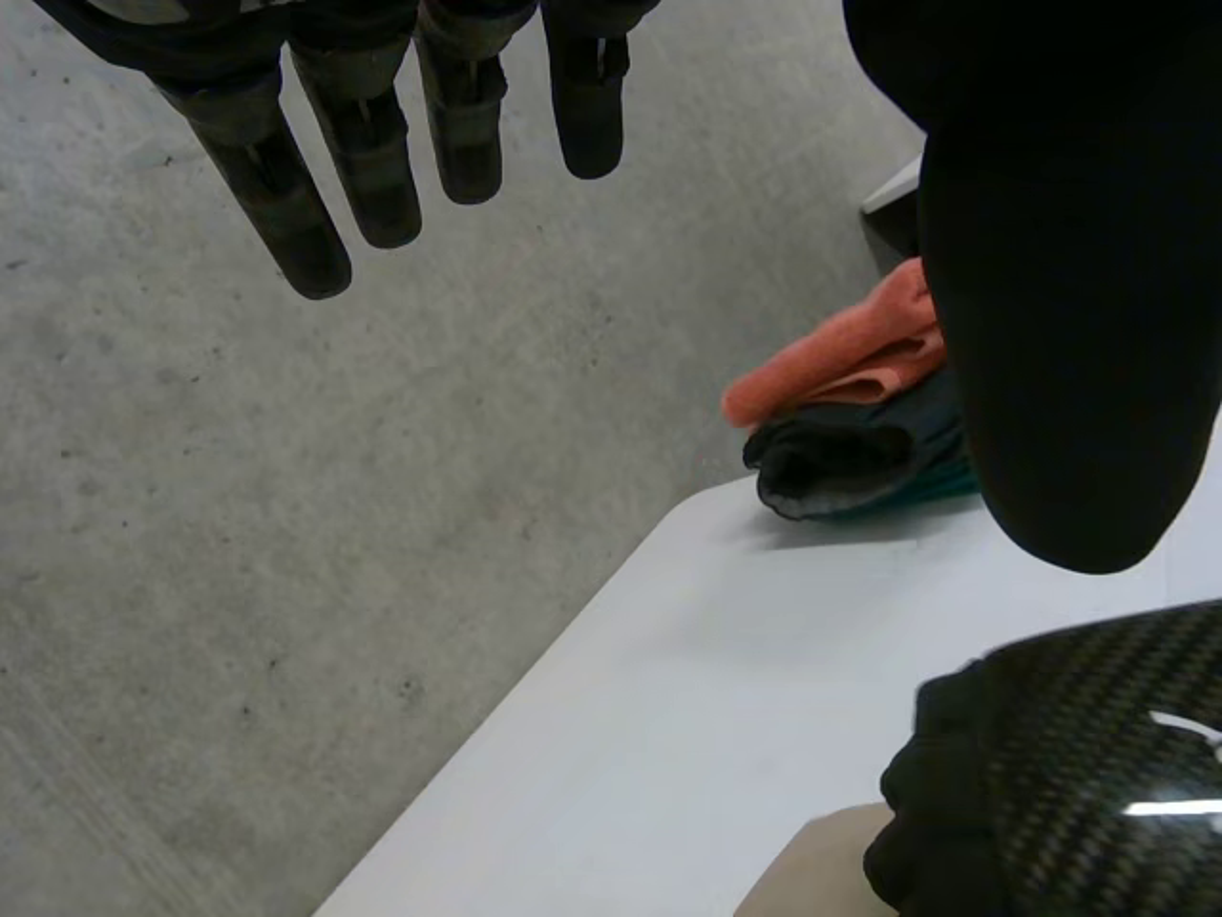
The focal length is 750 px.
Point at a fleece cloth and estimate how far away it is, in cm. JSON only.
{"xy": [829, 459], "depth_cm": 58.0}
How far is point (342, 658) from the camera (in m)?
0.633
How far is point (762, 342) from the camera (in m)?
1.221
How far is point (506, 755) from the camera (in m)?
0.615
